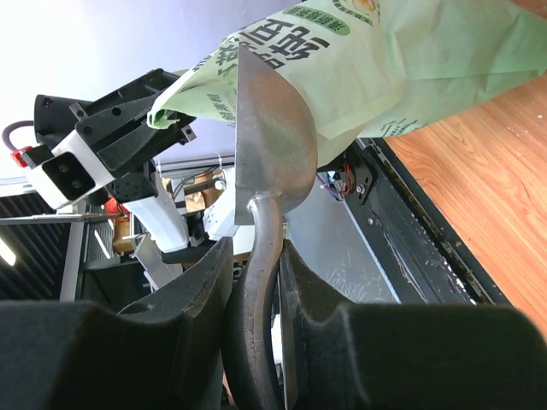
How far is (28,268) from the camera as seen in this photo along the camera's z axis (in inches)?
146.72

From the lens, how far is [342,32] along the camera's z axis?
194 mm

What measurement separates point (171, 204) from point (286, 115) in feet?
1.44

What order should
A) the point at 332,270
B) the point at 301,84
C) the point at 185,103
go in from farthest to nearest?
the point at 332,270
the point at 185,103
the point at 301,84

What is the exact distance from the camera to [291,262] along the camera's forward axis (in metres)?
0.11

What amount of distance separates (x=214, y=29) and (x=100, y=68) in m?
0.24

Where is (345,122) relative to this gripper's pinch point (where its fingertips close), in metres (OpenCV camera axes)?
(0.049, -0.065, 0.038)

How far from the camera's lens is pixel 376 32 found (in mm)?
201

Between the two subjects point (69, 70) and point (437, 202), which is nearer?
point (437, 202)

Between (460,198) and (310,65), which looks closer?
(310,65)

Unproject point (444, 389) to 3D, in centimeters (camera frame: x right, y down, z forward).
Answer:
(1.5, 1.6, 2.8)

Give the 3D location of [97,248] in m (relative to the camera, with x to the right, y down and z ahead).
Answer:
(-2.412, 0.630, 4.581)

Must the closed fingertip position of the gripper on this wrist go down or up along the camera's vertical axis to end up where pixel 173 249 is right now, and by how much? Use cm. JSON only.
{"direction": "down", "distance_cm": 6.9}

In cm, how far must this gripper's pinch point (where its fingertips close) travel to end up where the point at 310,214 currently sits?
64.4

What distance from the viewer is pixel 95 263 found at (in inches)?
174.17

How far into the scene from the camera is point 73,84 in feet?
2.21

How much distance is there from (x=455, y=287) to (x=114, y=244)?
4.56 meters

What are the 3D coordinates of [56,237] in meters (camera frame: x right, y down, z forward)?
(-2.777, 0.456, 4.271)

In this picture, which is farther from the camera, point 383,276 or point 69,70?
point 69,70

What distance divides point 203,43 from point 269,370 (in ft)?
2.32

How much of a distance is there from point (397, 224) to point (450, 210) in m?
0.10

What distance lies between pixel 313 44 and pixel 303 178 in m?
0.09

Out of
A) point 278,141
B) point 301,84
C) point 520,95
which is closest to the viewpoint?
point 278,141

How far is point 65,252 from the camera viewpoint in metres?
4.35

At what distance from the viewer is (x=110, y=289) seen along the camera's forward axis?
4.58 meters

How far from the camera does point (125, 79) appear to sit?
2.263 ft

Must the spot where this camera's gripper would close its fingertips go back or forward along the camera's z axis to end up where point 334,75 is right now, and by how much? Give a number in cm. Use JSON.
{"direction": "forward", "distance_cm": 3.4}
